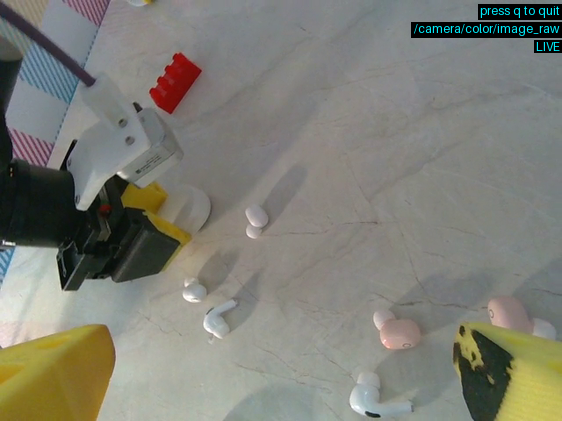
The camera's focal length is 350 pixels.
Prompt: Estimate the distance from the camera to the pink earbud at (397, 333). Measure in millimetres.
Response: 188 mm

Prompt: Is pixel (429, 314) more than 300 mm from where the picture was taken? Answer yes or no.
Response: No

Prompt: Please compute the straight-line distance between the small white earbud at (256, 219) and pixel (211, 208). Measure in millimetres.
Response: 66 mm

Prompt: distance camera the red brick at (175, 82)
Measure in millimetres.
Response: 390 mm

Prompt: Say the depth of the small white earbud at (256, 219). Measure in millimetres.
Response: 273 mm

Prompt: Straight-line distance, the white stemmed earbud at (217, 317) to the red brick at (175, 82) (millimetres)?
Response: 269 mm

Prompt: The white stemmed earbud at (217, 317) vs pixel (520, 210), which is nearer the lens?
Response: Pixel (520, 210)

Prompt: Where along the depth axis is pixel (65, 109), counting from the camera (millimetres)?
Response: 679 mm

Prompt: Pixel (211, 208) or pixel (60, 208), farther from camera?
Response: Pixel (211, 208)

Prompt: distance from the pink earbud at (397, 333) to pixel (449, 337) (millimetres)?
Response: 26 mm

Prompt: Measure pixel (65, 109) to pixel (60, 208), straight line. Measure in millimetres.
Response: 564 mm

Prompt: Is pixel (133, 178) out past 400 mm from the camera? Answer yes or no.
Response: No

